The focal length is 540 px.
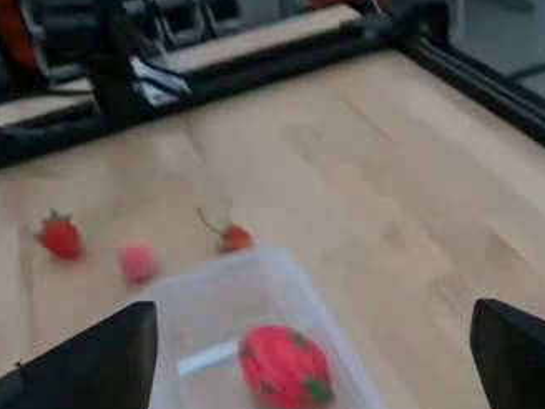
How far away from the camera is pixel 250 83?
0.68 metres

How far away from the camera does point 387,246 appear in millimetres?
443

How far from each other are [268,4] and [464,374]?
10.155 ft

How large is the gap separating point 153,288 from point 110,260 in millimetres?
125

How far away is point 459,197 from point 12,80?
2.44 metres

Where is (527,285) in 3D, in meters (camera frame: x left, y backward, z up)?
(-0.187, -0.394, -0.059)

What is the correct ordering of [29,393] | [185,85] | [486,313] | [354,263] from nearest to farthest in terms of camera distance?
[29,393] → [486,313] → [354,263] → [185,85]

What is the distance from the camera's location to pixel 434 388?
340 millimetres

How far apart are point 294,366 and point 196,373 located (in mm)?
91

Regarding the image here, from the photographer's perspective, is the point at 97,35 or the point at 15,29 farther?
the point at 15,29

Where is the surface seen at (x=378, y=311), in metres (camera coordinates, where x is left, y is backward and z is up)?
(-0.077, -0.393, -0.079)

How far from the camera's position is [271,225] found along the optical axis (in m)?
0.48

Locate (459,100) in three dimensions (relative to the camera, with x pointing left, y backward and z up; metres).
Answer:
(-0.206, -0.604, 0.114)

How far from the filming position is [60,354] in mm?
77

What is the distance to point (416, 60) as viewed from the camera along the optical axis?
0.69m

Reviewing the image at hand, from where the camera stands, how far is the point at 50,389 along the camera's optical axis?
6.6 centimetres

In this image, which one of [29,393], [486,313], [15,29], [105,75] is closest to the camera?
[29,393]

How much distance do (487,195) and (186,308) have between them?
0.918 ft

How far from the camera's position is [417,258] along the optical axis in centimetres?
42.9

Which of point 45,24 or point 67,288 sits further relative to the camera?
point 45,24

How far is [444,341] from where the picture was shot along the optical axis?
36.6cm

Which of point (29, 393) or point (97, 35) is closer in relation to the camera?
point (29, 393)

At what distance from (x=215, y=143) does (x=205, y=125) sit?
43 mm
